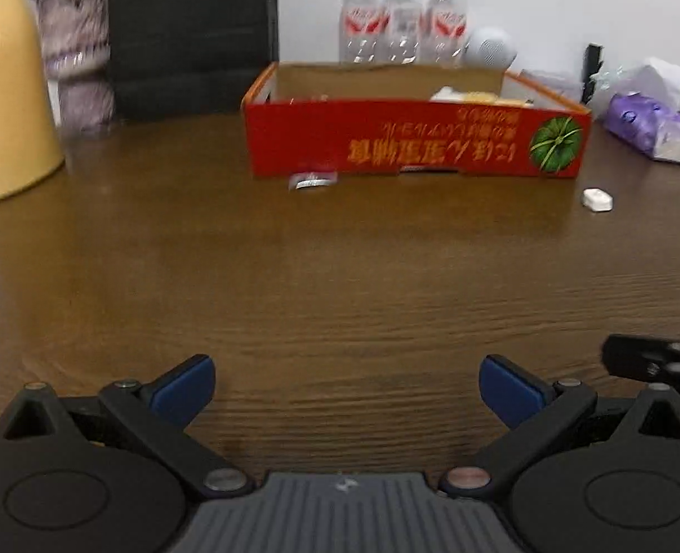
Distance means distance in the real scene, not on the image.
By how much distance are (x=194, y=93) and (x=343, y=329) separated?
489mm

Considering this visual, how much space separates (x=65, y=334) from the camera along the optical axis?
0.205 meters

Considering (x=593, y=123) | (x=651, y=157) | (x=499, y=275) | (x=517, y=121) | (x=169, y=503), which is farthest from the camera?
(x=593, y=123)

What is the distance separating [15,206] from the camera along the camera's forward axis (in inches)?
13.60

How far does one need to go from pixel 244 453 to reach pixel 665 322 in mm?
255

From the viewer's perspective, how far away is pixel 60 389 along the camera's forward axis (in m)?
0.174

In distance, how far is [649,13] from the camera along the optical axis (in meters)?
0.526

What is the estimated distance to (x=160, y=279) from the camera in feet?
0.813

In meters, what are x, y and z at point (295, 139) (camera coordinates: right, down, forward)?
(-0.038, -0.116, 0.339)

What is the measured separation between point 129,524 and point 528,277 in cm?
25.2

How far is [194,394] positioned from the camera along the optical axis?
12.4 centimetres

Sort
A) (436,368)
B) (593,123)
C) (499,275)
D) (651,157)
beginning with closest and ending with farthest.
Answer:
(436,368) → (499,275) → (651,157) → (593,123)

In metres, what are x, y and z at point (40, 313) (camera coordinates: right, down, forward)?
(-0.193, 0.026, 0.218)

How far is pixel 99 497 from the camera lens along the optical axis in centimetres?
5.0

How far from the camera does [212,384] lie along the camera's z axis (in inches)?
5.45

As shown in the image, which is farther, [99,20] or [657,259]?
[99,20]

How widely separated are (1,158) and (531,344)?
20.88 inches

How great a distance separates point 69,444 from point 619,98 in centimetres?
73.0

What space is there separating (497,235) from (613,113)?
44.6cm

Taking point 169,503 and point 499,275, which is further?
point 499,275

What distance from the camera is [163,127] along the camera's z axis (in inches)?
20.46

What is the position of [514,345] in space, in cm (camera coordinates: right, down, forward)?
(9.0, 3.7, 20.2)

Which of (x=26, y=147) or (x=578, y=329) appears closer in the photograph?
(x=578, y=329)
